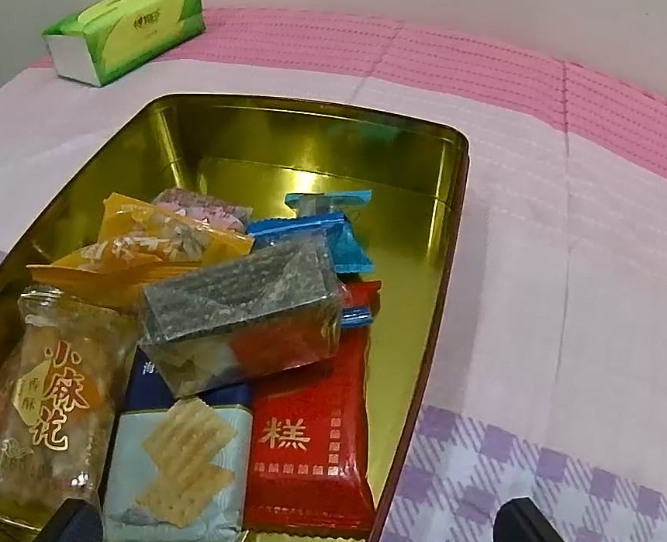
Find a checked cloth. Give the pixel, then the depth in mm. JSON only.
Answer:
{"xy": [651, 320], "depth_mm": 206}

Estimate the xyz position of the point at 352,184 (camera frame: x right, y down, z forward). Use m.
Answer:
(0.011, -0.048, 0.263)

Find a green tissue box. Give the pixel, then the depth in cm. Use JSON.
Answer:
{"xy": [123, 29], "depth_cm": 36.6}

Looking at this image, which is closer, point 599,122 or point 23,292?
point 23,292

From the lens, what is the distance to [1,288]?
0.556ft

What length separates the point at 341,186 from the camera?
0.859 feet

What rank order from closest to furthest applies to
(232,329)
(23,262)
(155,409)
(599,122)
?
(232,329)
(155,409)
(23,262)
(599,122)

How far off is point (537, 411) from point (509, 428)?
16mm

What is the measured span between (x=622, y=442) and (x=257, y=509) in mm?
151

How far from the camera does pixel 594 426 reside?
0.171m

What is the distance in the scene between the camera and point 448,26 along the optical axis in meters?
0.424

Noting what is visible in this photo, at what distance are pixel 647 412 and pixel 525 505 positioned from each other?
13.2 cm

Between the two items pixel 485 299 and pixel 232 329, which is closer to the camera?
pixel 232 329

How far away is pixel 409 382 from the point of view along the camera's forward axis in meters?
0.185

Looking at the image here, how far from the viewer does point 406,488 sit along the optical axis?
0.516 feet

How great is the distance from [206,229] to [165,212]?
0.021 metres

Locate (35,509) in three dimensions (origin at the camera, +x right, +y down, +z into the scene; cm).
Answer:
(-9.9, 7.5, 12.1)

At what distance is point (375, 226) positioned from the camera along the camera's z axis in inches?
9.52

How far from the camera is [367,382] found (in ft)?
0.607
